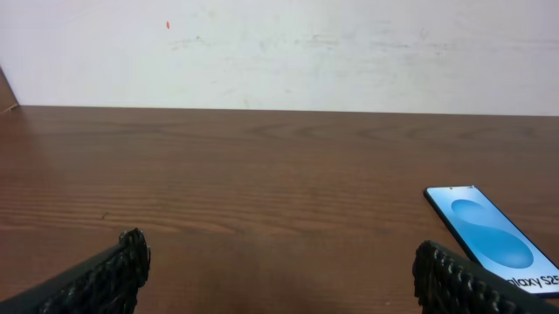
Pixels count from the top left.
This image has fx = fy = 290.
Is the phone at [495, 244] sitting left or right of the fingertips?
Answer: right
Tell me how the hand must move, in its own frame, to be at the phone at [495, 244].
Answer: 23.0 centimetres right, 14.4 centimetres down, 15.9 centimetres forward.
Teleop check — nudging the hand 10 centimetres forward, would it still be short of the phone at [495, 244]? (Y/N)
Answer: Y.
